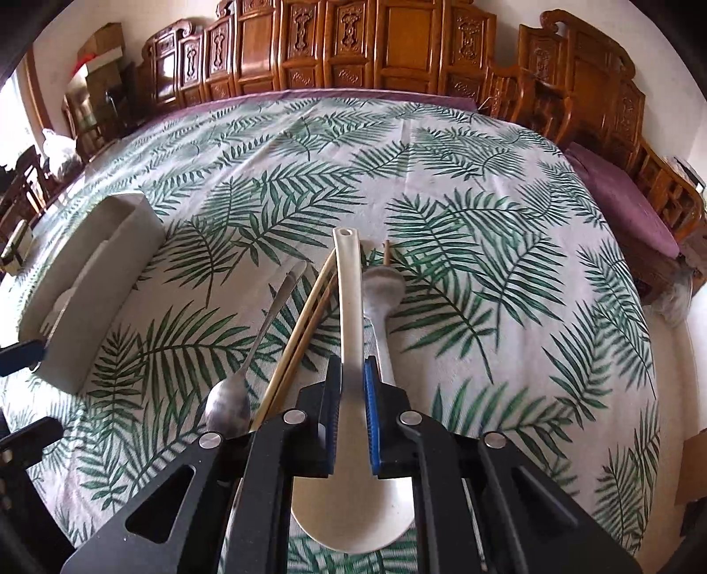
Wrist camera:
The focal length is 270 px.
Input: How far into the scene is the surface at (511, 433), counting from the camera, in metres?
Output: 0.130
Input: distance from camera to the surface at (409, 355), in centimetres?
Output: 16.3
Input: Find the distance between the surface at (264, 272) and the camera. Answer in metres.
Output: 0.202
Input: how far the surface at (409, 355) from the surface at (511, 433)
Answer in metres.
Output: 0.084
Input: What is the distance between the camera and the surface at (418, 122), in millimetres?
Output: 373
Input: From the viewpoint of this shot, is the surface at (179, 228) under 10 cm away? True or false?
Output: false
